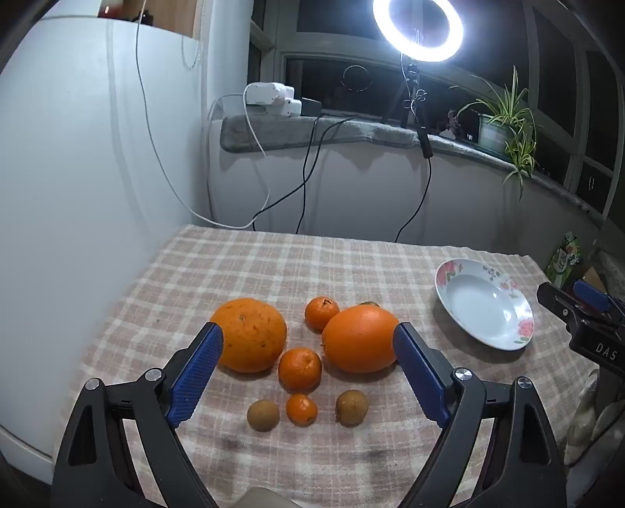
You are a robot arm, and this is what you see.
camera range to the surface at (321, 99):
1.050 m
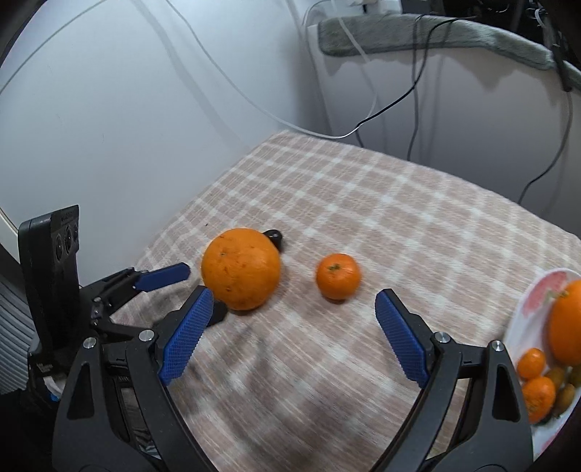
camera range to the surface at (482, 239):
0.161 m
